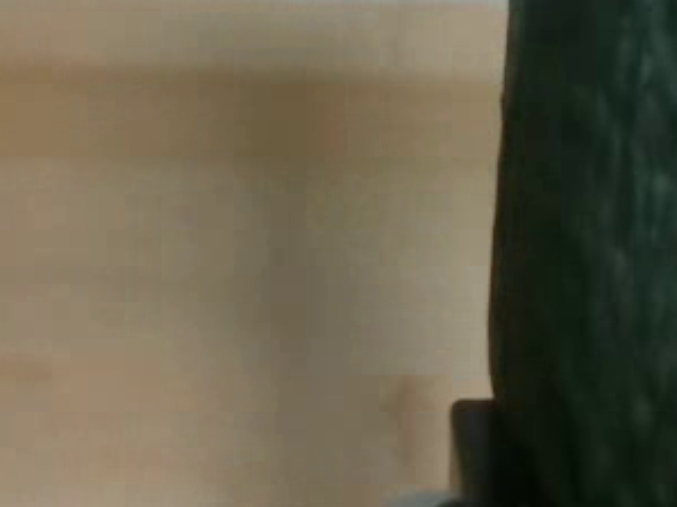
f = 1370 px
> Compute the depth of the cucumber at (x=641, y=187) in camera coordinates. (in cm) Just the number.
14.5
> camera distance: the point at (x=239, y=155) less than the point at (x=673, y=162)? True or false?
false
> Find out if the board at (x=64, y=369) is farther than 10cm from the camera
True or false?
true
